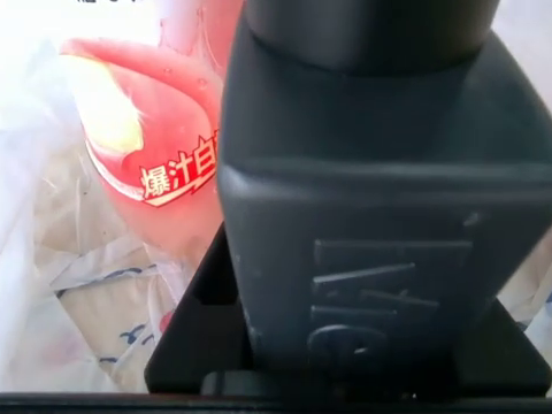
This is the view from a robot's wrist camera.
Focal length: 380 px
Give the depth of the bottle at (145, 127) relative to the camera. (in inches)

approximately 3.9 in

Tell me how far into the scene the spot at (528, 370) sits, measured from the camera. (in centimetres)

approximately 6.6 cm

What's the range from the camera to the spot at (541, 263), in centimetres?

approximately 12.3 cm

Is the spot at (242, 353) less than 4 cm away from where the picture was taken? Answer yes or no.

no

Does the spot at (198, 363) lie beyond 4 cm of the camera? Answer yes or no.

yes

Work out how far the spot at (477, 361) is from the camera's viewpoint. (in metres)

approximately 0.067 m

